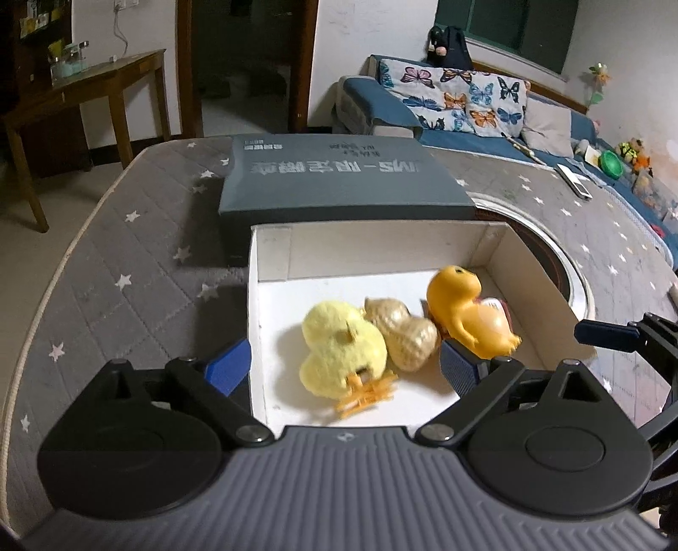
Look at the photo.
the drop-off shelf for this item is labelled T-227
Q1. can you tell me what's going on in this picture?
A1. a black gripper is in front of an open box holding two yellow toys and a peanut-shaped object, on a star-patterned table in a living room with a blue sofa.

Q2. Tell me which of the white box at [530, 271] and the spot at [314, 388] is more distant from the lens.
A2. the white box at [530, 271]

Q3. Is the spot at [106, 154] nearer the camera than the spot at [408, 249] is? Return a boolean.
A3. false

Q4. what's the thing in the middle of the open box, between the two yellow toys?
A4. a golden peanut-shaped object

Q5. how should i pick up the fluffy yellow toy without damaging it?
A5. grip it gently around the soft body and avoid pulling on its orange feet.

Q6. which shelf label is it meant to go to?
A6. T-227

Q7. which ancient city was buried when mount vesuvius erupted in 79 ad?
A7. pompeii was buried by the eruption, along with nearby towns like herculaneum.

